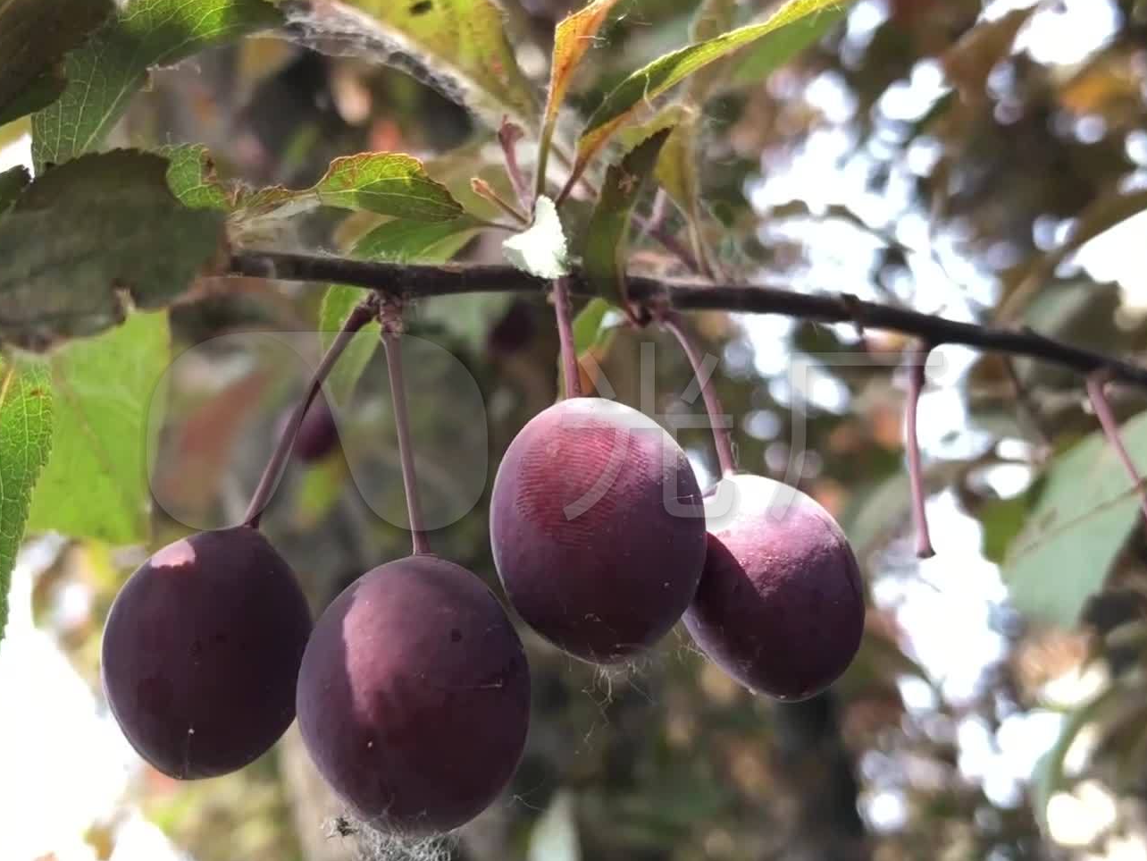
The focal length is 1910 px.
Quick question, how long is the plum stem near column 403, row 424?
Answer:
26mm
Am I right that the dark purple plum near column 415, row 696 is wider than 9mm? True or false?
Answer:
true
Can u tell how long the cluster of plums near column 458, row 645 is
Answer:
70mm
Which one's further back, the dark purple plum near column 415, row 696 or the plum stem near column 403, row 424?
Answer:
the plum stem
